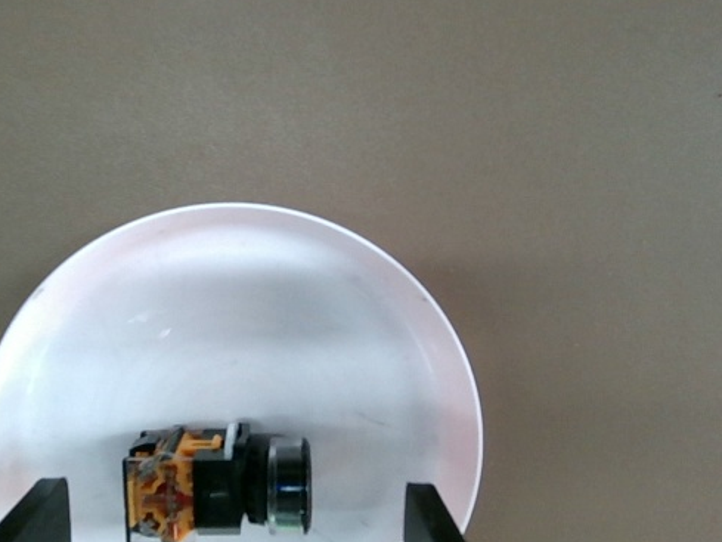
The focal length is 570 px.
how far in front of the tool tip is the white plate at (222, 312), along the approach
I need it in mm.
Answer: ~61 millimeters
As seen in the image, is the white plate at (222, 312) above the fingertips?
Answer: yes
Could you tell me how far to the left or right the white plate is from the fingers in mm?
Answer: 11 millimeters to the left
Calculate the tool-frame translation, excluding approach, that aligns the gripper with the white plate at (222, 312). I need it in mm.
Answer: 11 millimeters to the left / 44 millimeters up
